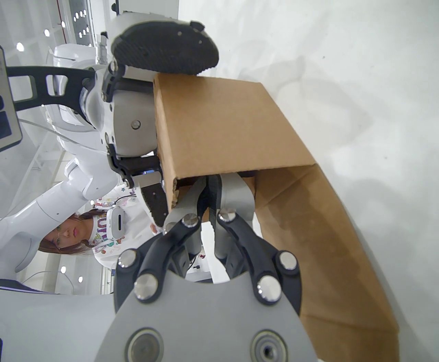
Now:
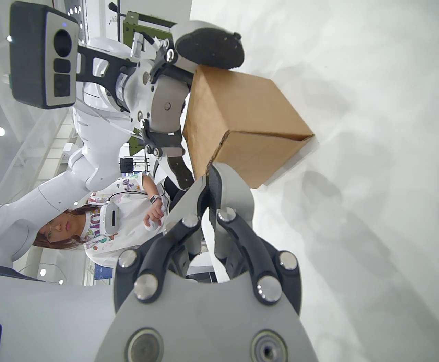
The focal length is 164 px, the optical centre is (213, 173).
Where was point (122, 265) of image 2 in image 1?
on the gripper
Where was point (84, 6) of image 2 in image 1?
[89, 9]
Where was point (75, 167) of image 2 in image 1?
[71, 176]
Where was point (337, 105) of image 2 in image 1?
[352, 120]
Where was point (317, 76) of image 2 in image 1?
[322, 76]
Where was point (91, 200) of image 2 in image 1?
[97, 204]
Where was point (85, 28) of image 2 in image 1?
[92, 31]
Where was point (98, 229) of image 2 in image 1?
[105, 234]
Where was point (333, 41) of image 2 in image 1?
[344, 24]
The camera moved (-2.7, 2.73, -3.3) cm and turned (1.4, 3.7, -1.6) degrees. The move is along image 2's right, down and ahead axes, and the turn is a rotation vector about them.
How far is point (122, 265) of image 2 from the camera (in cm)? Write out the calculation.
Match in image 1: it moves with the camera, so can't triangulate
Estimated depth ≈ 6.5 cm
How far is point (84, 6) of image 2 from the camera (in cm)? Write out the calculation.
Match in image 1: (89, 9)
Lens distortion: too large to triangulate
Estimated depth ≈ 414.8 cm
